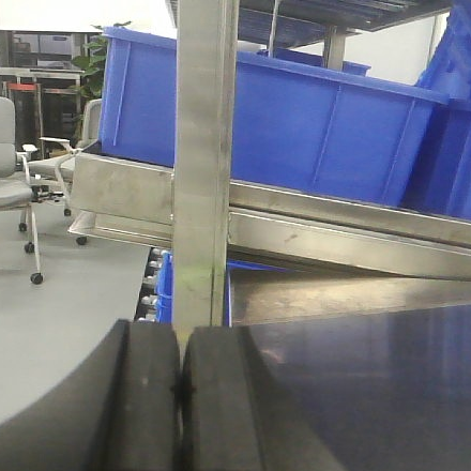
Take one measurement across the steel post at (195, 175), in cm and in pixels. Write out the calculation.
Physical size ≈ 6.2 cm
Opposite edges: (174, 175), (229, 177)
Size in pixels = √((229 − 174)² + (177 − 175)²) = 55 px
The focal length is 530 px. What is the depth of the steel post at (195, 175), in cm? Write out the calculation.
Distance from the camera = focal length × physical size / size in pixels = 530 × 6.2 / 55 = 59.7 cm
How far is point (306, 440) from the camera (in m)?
0.078
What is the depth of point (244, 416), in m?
0.083
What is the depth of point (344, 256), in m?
0.628
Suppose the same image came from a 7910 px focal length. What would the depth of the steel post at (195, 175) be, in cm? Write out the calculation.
Distance from the camera = focal length × physical size / size in pixels = 7910 × 6.2 / 55 = 891.7 cm
